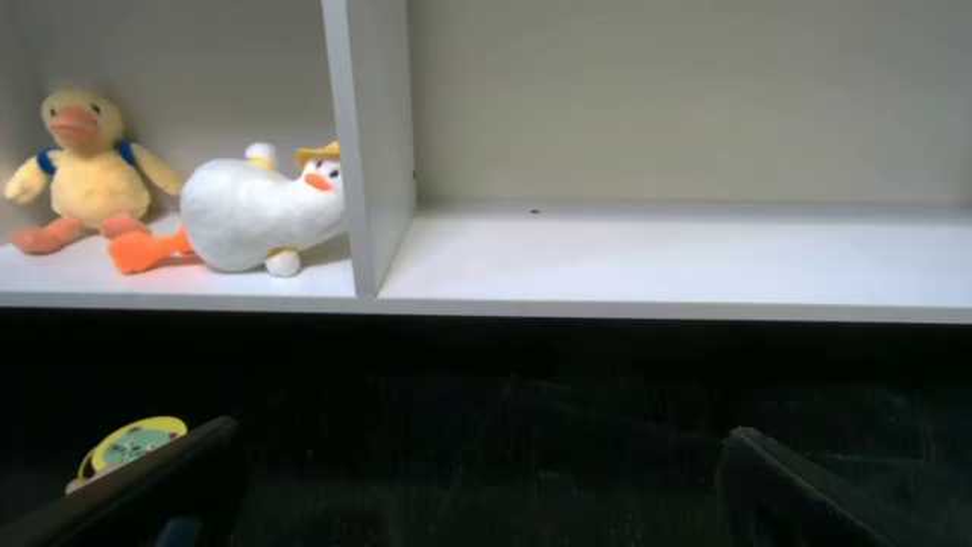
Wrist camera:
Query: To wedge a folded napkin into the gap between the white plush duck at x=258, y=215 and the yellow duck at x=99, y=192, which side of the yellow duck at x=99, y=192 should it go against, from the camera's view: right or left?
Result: Right.
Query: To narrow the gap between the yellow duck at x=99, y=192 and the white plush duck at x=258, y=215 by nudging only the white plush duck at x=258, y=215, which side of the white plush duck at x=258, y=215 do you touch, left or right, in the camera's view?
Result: Right.
